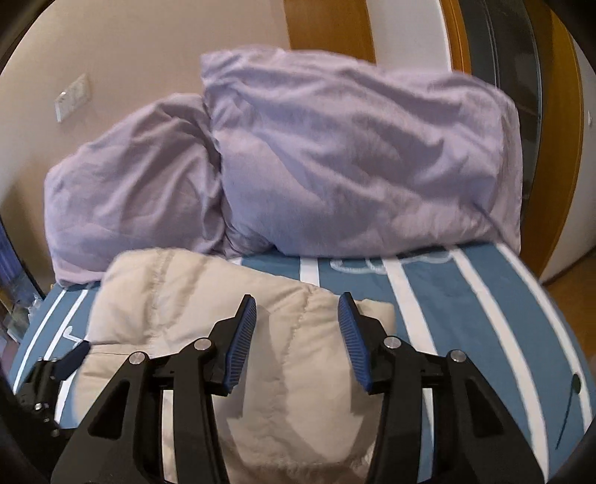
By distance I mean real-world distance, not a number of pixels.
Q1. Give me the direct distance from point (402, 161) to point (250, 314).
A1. Best guess: 11.9 inches.

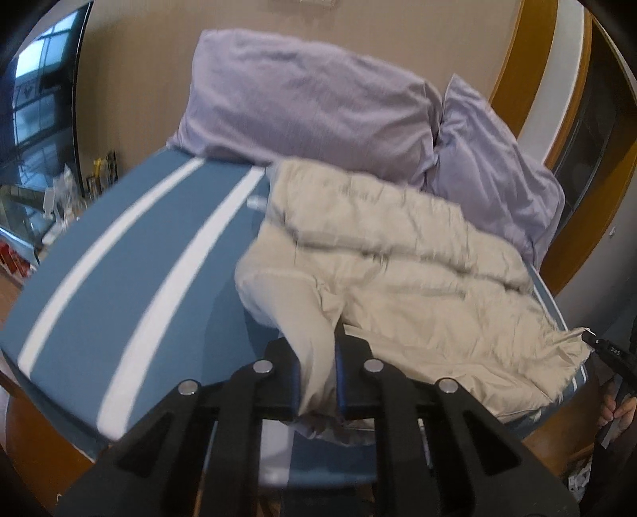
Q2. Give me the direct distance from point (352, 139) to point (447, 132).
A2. Best guess: 10.7 inches.

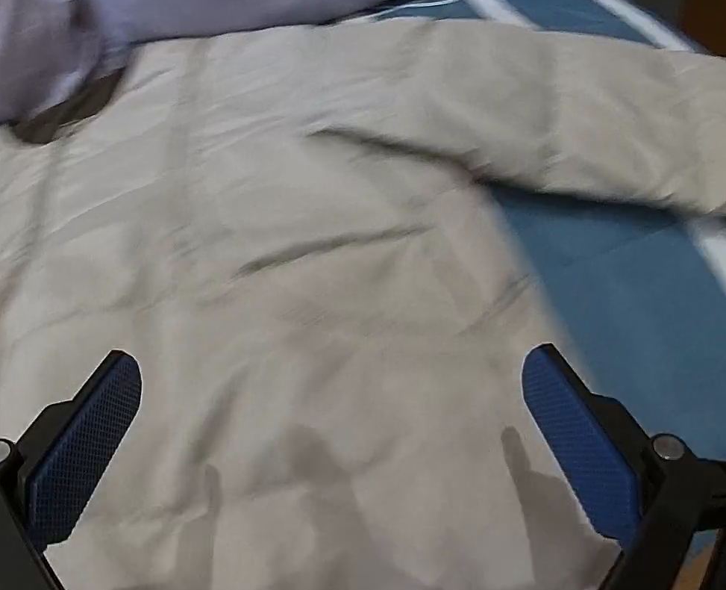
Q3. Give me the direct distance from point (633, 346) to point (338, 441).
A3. Best guess: 5.0 inches.

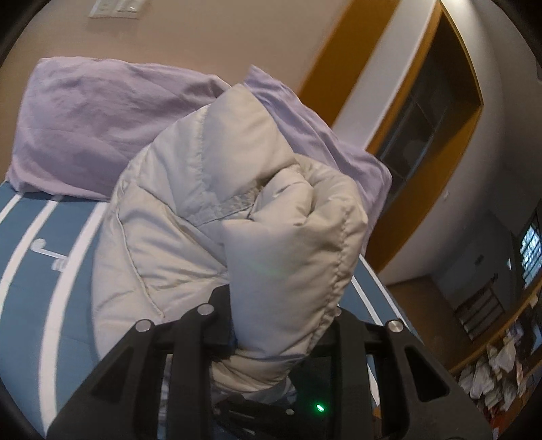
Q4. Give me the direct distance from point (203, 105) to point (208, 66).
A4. Best guess: 5.5 inches.

